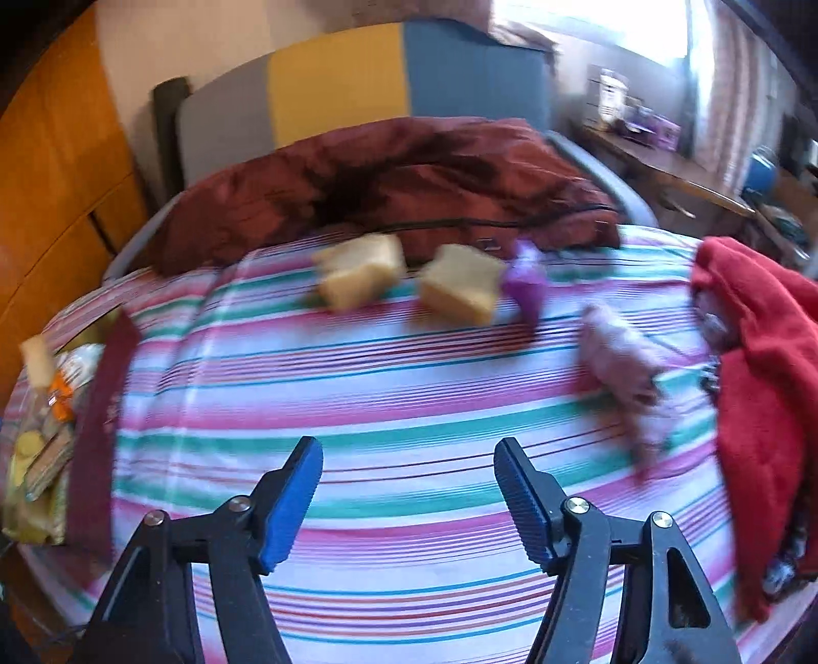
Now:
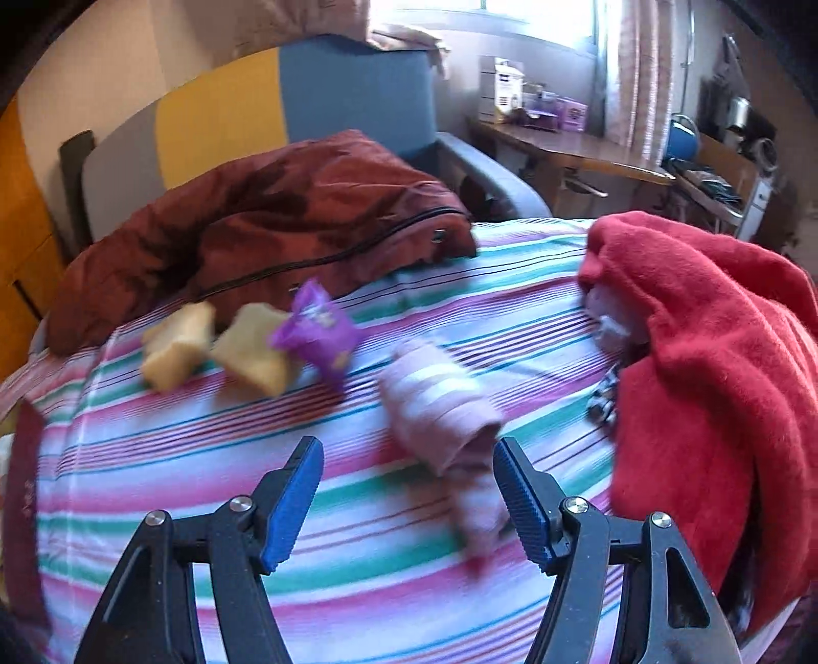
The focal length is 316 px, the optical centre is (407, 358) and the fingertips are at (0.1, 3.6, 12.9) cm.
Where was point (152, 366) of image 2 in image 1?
[337, 283]
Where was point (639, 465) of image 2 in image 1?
[733, 423]
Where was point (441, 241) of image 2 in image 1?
[601, 231]
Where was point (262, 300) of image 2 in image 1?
[462, 243]
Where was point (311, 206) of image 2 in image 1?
[502, 177]
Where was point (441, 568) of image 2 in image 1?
[620, 478]
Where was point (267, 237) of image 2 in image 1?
[455, 193]
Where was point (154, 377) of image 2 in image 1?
[335, 294]
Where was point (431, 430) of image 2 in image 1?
[627, 364]
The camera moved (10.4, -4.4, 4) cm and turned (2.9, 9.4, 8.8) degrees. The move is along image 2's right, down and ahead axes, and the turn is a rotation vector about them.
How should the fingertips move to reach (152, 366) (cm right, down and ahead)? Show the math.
Same point in image 1: (337, 283)
Lens distortion: too large to triangulate
Depth by eye: about 19.6 cm
Right of the camera: about -20.9 cm
Down from the camera: about 0.7 cm
From the fingertips = (right, down, depth) - fingertips = (-20.9, 0.7, 19.6) - (0.1, 3.6, 12.9) = (-21.0, -2.9, 6.7) cm
Between the fingers? no
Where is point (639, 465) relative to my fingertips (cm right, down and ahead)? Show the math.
Same point in image 1: (733, 423)
Lens distortion: too large to triangulate
Depth by eye: about 14.4 cm
Right of the camera: about 14.0 cm
Down from the camera: about 6.5 cm
From the fingertips = (right, down, depth) - fingertips = (14.0, 6.5, 14.4) - (0.1, 3.6, 12.9) = (13.9, 2.9, 1.5) cm
Between the fingers? no
